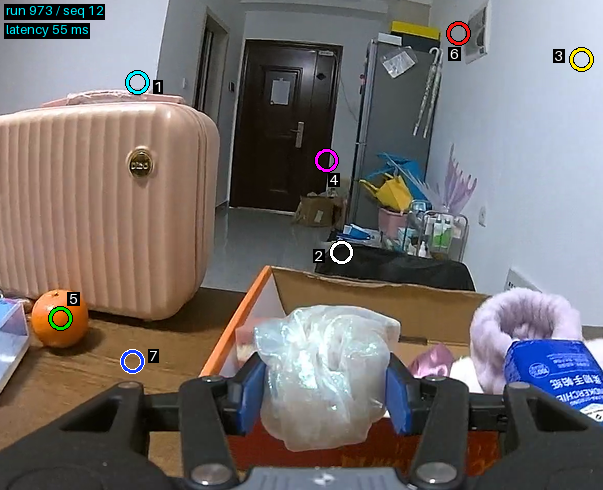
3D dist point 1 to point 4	2.727 m
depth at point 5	0.318 m
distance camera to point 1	2.346 m
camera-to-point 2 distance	1.197 m
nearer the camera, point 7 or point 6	Point 7
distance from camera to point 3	0.890 m
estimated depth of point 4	4.655 m
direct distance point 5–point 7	0.085 m
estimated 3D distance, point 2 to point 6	2.025 m
